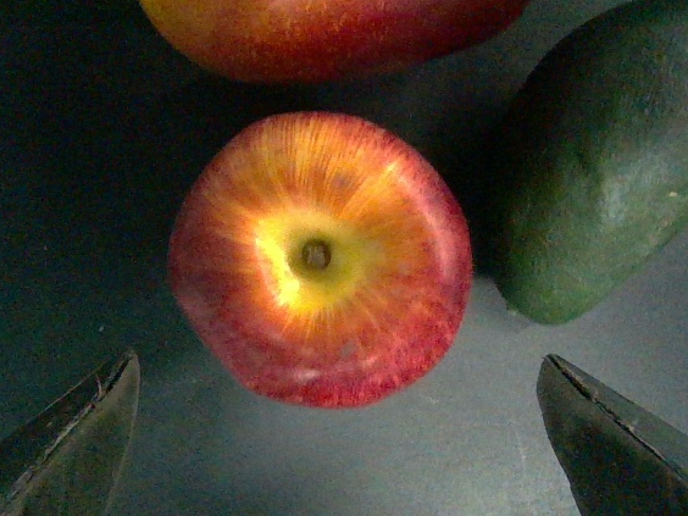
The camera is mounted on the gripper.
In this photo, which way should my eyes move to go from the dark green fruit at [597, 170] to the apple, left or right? Left.
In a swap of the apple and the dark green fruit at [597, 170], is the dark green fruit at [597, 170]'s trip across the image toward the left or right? Left.
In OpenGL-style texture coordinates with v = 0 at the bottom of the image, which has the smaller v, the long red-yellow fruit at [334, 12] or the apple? The apple.
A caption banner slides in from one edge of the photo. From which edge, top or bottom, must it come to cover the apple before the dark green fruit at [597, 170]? Bottom.
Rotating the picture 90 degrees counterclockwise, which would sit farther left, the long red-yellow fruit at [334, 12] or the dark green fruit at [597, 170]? The long red-yellow fruit.
